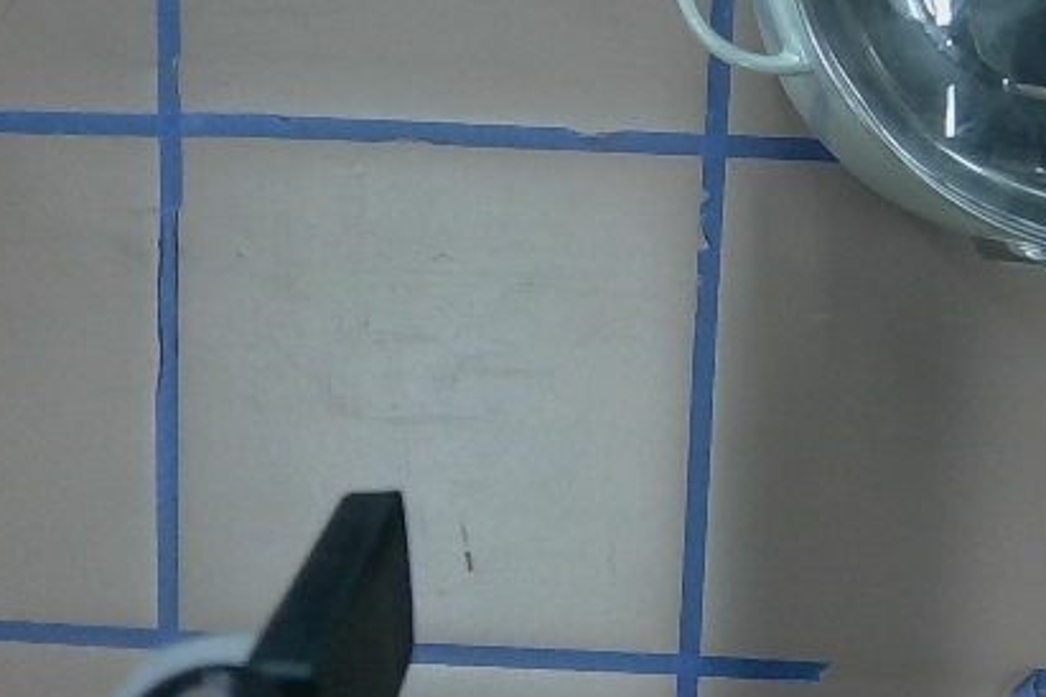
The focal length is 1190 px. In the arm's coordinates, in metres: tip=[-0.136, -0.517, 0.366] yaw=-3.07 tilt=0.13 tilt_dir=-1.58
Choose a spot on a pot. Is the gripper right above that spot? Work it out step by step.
Pot: pixel (1044, 47)
Where the gripper would land: (715, 260)
Offset right in the image: about 0.130 m
Offset up in the image: about 0.087 m
Image right, in the arm's axes = (cos(yaw), sin(yaw)) = (cos(-3.07), sin(-3.07)) = (-0.997, -0.072)
Image up, in the arm's axes = (-sin(yaw), cos(yaw)) = (0.072, -0.997)
Move = offset right * image right + offset up * image up = 0.130 * (-0.997, -0.072) + 0.087 * (0.072, -0.997) = (-0.123, -0.096) m
Target = tip + move = (-0.136, -0.517) + (-0.123, -0.096) = (-0.259, -0.613) m
Length of the move = sqrt((-0.123)^2 + (-0.096)^2) = 0.156 m
Lined up (within 0.02 m)? 0.156 >= 0.02, so no
